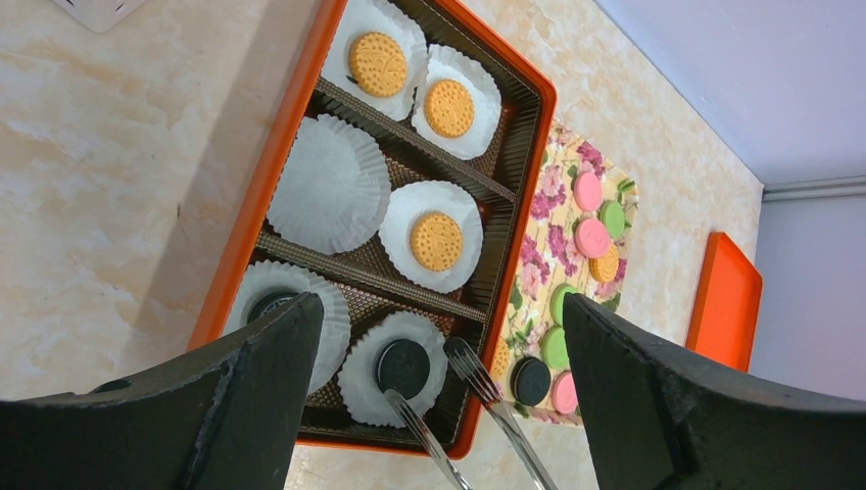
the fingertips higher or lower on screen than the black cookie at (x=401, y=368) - higher
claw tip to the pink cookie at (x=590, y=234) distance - 14.8 in
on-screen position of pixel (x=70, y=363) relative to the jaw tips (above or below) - below
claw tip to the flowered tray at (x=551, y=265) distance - 13.2 in
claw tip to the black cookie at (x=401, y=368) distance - 8.2 in
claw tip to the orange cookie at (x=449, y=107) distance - 10.4 in
